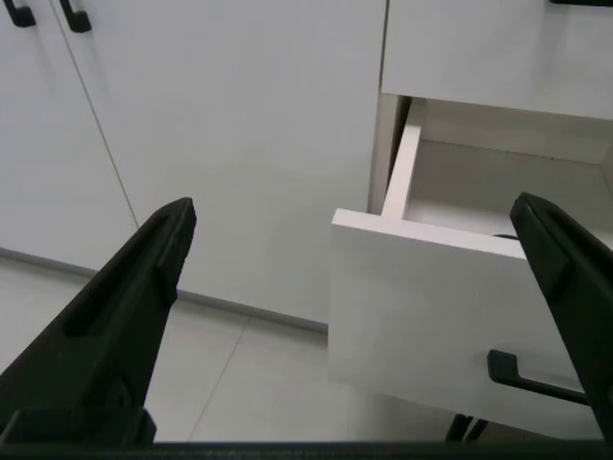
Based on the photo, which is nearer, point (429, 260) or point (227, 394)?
point (429, 260)

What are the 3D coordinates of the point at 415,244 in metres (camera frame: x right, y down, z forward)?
(0.072, 0.010, 0.268)

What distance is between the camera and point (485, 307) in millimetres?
291

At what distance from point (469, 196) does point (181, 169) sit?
40.1cm

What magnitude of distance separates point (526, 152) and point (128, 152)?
604mm

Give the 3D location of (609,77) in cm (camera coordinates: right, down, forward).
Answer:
(27.8, -14.0, 36.2)

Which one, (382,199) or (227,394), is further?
(227,394)

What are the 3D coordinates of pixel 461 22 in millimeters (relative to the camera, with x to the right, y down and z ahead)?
(142, -189, 370)

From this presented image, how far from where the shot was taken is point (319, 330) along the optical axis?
2.506 ft

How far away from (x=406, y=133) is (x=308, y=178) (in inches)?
5.50

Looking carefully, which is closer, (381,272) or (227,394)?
(381,272)

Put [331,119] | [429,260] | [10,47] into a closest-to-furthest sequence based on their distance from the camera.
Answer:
[429,260], [331,119], [10,47]

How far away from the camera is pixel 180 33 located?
45.6 centimetres

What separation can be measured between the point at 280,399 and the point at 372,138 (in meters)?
0.46

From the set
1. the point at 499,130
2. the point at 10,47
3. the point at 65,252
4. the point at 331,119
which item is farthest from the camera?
the point at 65,252

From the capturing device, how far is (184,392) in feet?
2.31

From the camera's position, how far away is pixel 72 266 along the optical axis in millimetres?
851

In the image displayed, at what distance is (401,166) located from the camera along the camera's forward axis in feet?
1.30

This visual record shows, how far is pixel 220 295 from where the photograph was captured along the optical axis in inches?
28.70

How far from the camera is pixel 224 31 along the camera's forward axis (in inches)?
17.34

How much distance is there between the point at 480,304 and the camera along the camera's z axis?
29.0cm

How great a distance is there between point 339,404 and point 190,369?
0.872ft

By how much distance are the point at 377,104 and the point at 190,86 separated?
22.0 centimetres
